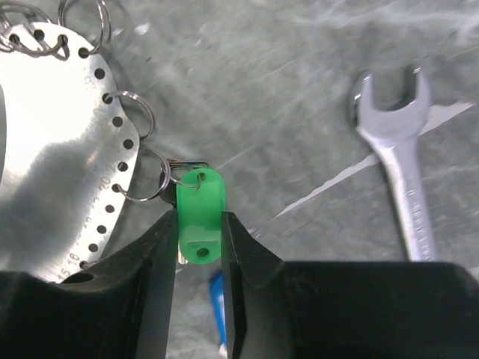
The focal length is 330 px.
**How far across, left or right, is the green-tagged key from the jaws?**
Right by 0.1 centimeters

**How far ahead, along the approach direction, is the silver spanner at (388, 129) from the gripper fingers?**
Approximately 2.7 centimeters

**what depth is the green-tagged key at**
Approximately 13.7 centimeters

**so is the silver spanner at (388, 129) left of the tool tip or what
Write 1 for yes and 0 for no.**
0

